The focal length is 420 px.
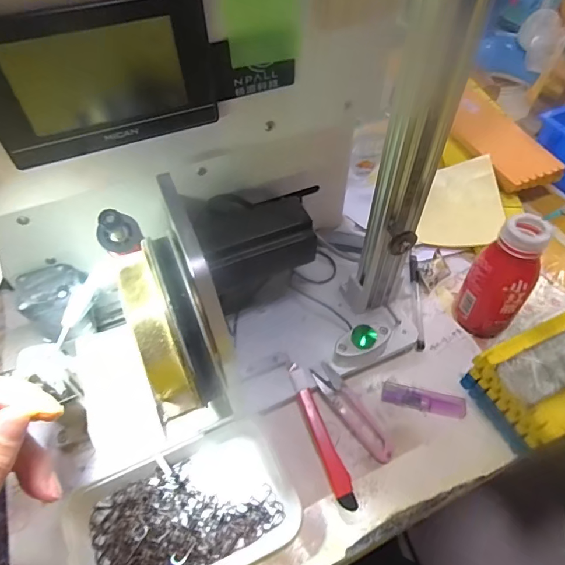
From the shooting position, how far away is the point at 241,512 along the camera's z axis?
358mm

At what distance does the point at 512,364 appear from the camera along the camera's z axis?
0.366m

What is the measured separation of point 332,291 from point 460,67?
26.7 cm

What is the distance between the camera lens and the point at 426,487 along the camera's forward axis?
372 millimetres

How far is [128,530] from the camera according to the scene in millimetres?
344

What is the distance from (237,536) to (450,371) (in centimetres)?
25.3

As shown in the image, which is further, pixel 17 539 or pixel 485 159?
pixel 485 159

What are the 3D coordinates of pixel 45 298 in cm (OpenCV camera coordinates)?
(-20.4, 1.4, 36.5)

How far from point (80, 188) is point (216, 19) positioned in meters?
0.153

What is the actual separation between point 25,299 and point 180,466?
0.657 ft

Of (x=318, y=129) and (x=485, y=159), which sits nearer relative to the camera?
(x=318, y=129)

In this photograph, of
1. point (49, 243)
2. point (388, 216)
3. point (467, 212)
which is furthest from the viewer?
point (467, 212)

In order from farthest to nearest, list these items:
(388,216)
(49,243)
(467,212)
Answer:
1. (467,212)
2. (49,243)
3. (388,216)

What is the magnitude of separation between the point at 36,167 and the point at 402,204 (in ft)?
0.865

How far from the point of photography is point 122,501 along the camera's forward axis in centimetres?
36.1

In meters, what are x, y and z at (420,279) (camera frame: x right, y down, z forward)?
(0.161, -0.005, 0.489)

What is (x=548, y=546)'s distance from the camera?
984 millimetres

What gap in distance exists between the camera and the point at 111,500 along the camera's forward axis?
1.191 ft

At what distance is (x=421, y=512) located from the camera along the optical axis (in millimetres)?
364

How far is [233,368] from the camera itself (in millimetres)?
416

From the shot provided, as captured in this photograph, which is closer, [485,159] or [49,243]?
[49,243]

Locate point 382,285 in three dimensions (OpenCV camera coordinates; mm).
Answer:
(101, 2, 425)

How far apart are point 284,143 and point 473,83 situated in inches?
19.69
